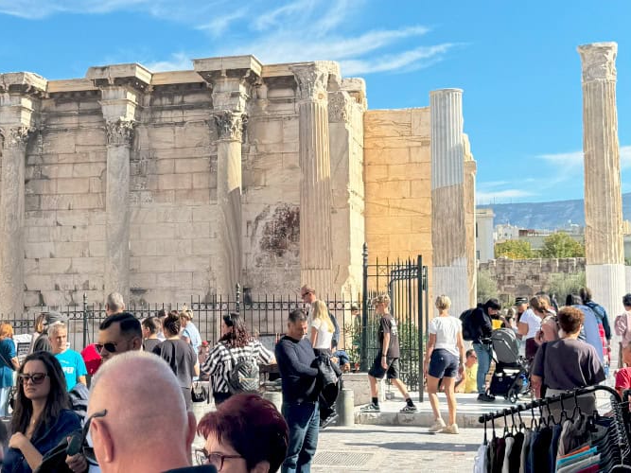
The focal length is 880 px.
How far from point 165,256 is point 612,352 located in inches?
398

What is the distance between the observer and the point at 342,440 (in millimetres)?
10311

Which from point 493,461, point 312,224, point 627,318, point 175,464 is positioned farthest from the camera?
point 312,224

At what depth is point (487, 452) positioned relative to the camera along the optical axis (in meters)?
4.76

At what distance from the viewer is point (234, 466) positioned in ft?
9.27

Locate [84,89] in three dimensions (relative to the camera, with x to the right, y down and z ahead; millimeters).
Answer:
(-5319, -3390, 20201)

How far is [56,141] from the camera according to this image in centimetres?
2050

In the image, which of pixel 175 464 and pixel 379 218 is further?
pixel 379 218

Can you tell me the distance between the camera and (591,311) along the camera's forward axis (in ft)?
34.3

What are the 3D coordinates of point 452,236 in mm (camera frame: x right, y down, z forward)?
(2800, -10, 18015)

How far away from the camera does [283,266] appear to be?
1918 centimetres

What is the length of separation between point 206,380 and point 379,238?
7657mm

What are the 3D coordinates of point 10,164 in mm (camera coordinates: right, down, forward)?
(-6977, -1658, 20050)

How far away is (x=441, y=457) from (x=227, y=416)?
650 cm

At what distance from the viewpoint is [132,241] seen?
19891 millimetres

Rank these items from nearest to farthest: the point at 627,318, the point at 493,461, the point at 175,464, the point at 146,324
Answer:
the point at 175,464 → the point at 493,461 → the point at 146,324 → the point at 627,318

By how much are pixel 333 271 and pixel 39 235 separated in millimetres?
7062

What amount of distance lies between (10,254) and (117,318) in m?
15.9

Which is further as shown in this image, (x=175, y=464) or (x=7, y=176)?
(x=7, y=176)

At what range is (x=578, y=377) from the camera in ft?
23.0

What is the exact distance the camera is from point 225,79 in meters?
19.0

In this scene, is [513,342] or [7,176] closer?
[513,342]

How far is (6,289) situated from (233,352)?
14.1 metres
